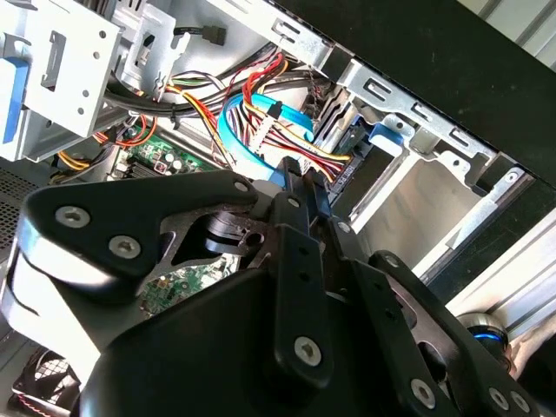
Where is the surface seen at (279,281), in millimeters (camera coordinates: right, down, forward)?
(1, 17, 79)

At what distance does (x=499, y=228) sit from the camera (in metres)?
0.17

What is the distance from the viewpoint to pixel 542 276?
1.274 feet

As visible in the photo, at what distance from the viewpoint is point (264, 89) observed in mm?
249

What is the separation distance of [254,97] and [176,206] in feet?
0.43

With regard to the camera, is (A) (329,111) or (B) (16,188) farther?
(B) (16,188)

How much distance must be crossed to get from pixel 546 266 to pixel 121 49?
0.49 meters

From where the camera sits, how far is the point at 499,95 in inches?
5.69

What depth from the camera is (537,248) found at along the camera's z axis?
37.3cm

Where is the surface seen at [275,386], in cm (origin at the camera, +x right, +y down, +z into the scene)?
(0.0, 3.2, 6.2)

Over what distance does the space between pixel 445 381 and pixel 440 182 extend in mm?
189

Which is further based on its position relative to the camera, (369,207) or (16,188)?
(16,188)

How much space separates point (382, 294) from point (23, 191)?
1.165 ft

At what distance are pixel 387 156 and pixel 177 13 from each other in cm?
23.0

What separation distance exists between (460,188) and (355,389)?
0.585 feet

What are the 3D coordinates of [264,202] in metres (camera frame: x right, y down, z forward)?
(-0.004, -0.001, 0.121)

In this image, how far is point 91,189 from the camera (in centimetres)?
8.1

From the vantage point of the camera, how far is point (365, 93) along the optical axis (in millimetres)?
154

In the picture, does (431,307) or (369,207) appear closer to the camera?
(431,307)

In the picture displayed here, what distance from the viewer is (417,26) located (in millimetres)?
135

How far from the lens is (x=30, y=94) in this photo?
0.569 feet

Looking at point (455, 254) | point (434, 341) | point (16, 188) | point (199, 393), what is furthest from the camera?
point (16, 188)

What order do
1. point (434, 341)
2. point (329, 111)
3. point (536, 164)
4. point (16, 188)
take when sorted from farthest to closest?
point (16, 188) → point (329, 111) → point (536, 164) → point (434, 341)
